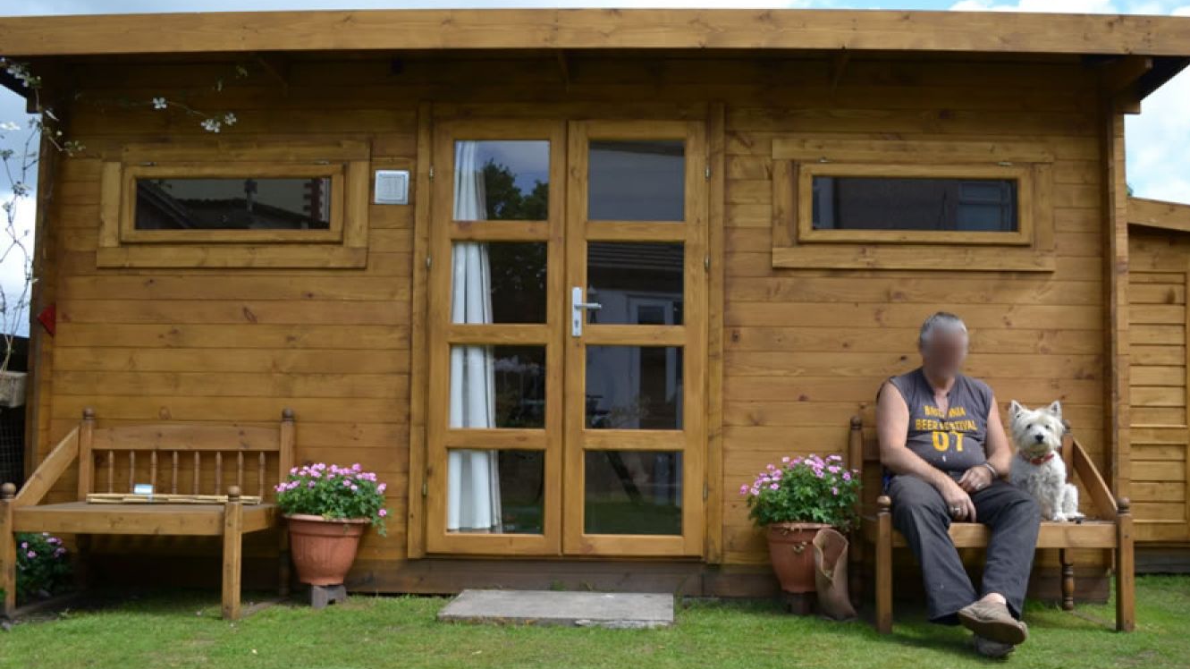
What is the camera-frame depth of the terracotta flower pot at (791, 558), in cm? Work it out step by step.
Edge pixels: (795, 523), (795, 594)
Real size across the line of sight ≈ 31.1 cm
Size in pixels = 594 − 523 = 71 px
Focal length ≈ 940 px
Depth = focal length × real size / size in pixels = 940 × 31.1 / 71 = 411.7 cm
